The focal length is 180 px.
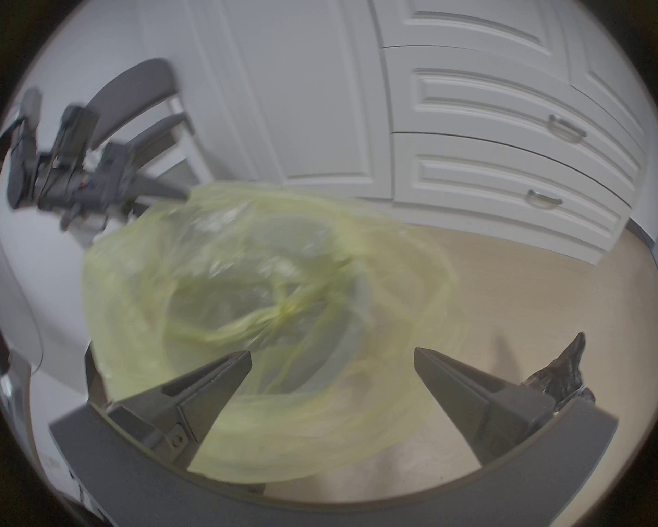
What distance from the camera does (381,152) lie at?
37.0 cm

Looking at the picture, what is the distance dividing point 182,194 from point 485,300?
0.542m

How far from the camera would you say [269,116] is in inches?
14.99

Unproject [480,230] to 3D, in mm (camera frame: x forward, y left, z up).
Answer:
(407, -432, 96)

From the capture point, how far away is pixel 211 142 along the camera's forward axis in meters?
0.501

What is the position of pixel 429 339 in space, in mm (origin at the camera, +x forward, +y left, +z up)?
(289, -188, -139)

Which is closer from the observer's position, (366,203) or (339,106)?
(339,106)

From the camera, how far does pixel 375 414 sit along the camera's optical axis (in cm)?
22.9

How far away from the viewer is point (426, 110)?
257mm

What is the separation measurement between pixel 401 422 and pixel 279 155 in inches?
27.27

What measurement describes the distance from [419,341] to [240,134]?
0.731 meters

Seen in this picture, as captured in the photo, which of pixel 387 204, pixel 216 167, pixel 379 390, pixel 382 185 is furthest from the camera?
pixel 216 167

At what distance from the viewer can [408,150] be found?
13.33 inches

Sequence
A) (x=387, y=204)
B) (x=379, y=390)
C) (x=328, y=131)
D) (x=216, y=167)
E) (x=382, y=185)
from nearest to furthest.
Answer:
(x=379, y=390)
(x=328, y=131)
(x=382, y=185)
(x=387, y=204)
(x=216, y=167)

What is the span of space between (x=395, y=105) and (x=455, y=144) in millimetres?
149

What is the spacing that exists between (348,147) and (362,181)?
0.100 m

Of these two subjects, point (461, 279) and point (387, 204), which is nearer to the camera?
point (461, 279)

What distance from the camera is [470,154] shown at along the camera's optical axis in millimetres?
280

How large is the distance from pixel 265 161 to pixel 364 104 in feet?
1.160

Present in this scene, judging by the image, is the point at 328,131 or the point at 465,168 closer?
the point at 465,168

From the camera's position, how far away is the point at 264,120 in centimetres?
39.3

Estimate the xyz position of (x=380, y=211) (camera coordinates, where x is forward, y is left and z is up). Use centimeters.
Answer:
(50.6, -15.5, 15.7)

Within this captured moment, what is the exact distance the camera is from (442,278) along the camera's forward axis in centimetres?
36.6
